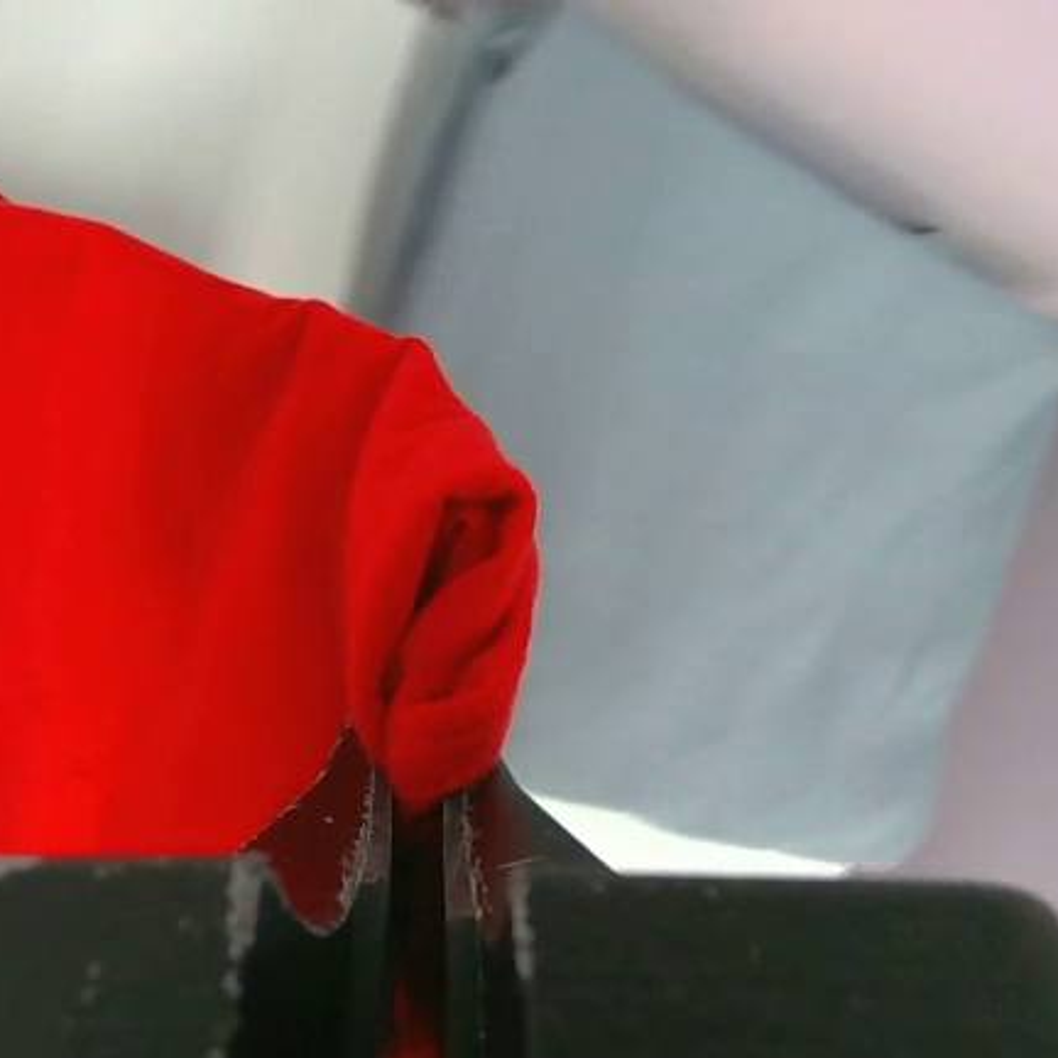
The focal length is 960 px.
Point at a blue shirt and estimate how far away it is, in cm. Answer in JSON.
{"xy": [733, 491], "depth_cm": 32.3}
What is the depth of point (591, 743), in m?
0.33
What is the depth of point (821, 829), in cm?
38.0
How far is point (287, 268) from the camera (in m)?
0.29
